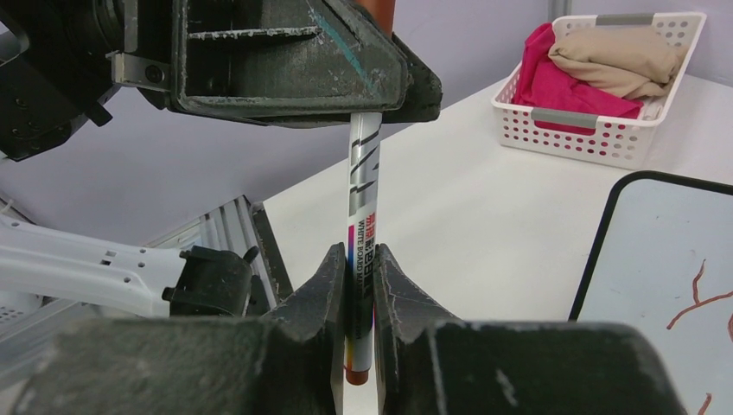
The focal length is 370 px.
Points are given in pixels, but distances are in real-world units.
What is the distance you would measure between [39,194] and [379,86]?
2.223 ft

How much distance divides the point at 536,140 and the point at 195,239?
57.9 cm

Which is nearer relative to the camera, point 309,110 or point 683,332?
point 309,110

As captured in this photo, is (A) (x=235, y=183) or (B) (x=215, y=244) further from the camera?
(A) (x=235, y=183)

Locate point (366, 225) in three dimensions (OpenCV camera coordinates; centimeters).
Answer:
(0.1, 0.5, 11.8)

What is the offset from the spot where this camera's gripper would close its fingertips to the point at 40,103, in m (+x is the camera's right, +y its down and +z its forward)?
(-0.168, -0.072, 0.044)

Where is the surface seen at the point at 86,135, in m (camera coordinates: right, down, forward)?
(-0.407, -0.107, 0.541)

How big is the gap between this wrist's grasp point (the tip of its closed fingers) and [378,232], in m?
0.393

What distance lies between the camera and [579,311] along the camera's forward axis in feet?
0.948

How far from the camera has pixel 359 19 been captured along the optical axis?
103 millimetres

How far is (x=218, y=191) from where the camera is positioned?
682 mm

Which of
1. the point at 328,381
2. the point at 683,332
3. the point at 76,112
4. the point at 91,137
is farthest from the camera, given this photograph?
the point at 91,137

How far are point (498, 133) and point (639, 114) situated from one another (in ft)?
0.592

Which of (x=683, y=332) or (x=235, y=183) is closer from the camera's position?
(x=683, y=332)

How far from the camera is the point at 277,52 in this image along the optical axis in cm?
11.8

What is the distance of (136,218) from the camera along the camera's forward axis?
647 mm

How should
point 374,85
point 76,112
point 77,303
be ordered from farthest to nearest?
1. point 77,303
2. point 76,112
3. point 374,85

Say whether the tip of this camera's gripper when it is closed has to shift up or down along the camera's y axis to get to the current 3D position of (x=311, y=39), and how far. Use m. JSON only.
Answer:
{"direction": "up", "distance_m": 0.067}

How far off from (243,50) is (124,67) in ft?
0.121

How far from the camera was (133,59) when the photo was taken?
4.66 inches

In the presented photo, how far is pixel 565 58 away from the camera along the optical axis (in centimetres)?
52.5

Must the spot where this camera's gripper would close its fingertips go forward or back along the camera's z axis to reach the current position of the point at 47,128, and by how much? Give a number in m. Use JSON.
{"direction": "forward", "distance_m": 0.055}

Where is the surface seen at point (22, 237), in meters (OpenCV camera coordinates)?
(-0.311, 0.026, 0.337)

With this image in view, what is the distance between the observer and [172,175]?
63.0 centimetres

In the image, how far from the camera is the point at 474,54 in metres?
0.739

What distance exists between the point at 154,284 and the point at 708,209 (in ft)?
1.420

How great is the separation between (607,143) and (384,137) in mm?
371
